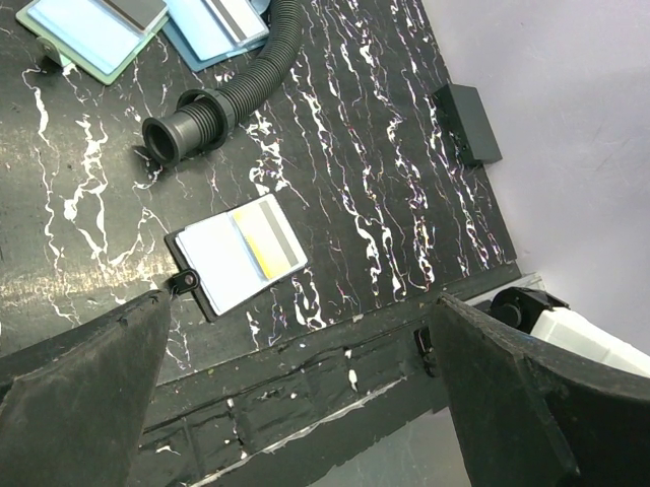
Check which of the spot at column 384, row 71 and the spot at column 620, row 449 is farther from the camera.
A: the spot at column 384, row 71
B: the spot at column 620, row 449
A: the spot at column 384, row 71

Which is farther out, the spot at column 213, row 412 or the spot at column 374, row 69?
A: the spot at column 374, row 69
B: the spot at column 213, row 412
A: the spot at column 374, row 69

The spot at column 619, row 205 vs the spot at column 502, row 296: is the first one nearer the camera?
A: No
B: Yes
A: No

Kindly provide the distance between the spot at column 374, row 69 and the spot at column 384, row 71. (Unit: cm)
2.7 centimetres

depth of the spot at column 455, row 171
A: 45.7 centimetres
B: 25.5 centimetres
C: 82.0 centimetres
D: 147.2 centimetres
C: 82.0 centimetres

